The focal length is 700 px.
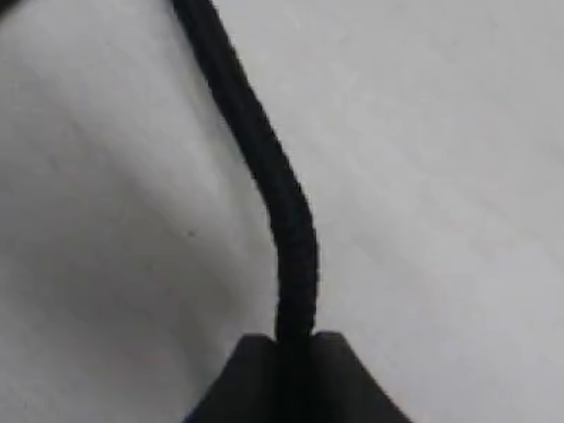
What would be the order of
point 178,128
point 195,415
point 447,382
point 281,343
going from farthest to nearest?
point 447,382 > point 178,128 > point 281,343 > point 195,415

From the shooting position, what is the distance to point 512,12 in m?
0.163

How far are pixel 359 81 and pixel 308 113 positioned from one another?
1.4cm

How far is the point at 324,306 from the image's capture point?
0.523 ft

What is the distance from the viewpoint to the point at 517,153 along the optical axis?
167mm

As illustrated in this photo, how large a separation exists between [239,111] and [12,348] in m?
0.067

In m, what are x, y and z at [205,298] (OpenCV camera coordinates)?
(-0.017, 0.019, 0.152)

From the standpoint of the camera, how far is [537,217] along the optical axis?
0.170 meters

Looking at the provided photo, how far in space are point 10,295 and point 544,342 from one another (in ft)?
0.411

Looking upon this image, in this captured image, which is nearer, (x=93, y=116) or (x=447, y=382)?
(x=93, y=116)

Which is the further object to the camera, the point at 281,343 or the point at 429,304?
the point at 429,304

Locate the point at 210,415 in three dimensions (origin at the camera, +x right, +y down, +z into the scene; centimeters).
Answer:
(-0.9, 2.5, 8.7)

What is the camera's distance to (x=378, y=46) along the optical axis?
0.156 m

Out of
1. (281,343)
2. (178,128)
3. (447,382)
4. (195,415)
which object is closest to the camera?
(195,415)

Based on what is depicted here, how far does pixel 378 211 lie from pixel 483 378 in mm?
50

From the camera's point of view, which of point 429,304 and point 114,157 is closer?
point 114,157

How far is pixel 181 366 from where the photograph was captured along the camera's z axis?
6.00 inches

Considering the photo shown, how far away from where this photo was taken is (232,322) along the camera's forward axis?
6.07 inches

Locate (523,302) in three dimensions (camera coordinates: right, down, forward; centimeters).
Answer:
(5.9, 2.2, 17.2)

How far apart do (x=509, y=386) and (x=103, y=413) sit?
97mm

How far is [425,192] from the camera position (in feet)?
0.532

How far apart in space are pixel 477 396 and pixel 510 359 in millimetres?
12

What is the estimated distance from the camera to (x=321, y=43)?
152 mm
